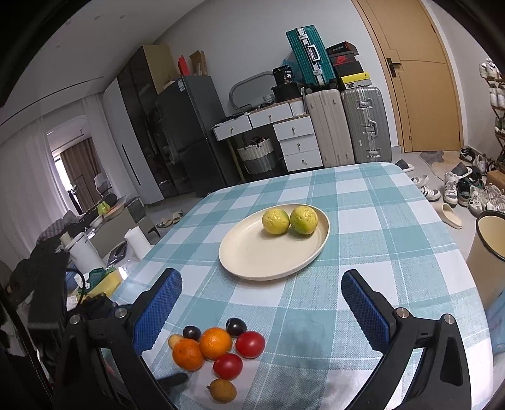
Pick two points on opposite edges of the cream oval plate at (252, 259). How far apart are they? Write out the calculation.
Actual size ≈ 19.3 cm
Opposite edges: (221, 266), (328, 219)
Size in the image = sqrt((328 - 221)^2 + (266 - 219)^2) = 117 px
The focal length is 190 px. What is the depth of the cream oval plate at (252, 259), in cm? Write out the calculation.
Distance from the camera = focal length * actual size / size in the image = 190 * 19.3 / 117 = 31.3 cm
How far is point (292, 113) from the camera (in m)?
1.533
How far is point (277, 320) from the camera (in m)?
0.214
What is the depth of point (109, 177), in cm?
263.7
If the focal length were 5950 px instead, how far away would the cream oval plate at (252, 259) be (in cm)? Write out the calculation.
Distance from the camera = focal length * actual size / size in the image = 5950 * 19.3 / 117 = 981.5 cm
